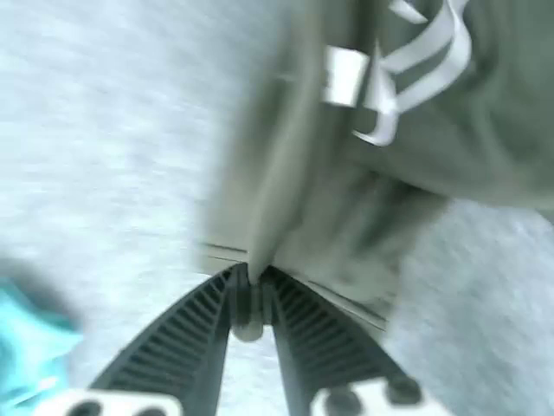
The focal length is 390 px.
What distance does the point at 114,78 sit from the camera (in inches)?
8.39

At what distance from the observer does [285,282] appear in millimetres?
123

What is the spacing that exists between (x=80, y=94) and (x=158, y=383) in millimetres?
187

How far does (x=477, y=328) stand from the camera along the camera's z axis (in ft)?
0.721

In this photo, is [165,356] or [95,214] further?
[95,214]

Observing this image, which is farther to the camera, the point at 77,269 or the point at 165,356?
the point at 77,269

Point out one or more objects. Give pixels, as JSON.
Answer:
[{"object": "small white tag", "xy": [345, 77]}]

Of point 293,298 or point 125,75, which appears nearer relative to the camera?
point 293,298

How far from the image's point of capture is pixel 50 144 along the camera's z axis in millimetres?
231

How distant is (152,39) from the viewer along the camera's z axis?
7.96 inches

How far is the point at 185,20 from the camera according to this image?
7.75 inches

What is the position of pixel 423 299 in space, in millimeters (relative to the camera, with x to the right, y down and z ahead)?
(84, 51, 215)

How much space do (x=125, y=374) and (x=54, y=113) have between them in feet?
0.623

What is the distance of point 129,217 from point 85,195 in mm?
30

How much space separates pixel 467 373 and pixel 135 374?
21.1 cm

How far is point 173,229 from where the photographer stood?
0.781ft

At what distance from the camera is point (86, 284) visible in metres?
0.250

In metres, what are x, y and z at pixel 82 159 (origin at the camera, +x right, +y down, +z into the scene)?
(-0.110, -0.027, 0.232)
